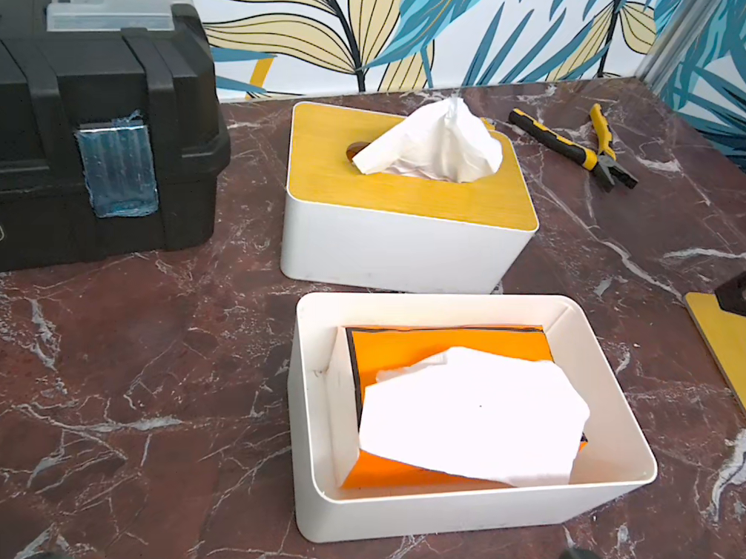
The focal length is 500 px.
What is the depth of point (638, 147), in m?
0.69
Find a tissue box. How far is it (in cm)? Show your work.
Position in the image: (386, 232)
Opposite edges: (286, 188), (536, 217)
Apparent size = sqrt((536 - 286)^2 + (217 - 188)^2) = 252 px
True size ≈ 21.0 cm
Distance = focal length * true size / apparent size = 500 * 21.0 / 252 = 41.7 cm
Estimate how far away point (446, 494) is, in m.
0.27
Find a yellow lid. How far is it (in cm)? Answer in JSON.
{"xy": [322, 180], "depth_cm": 40.4}
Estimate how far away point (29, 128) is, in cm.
32.4
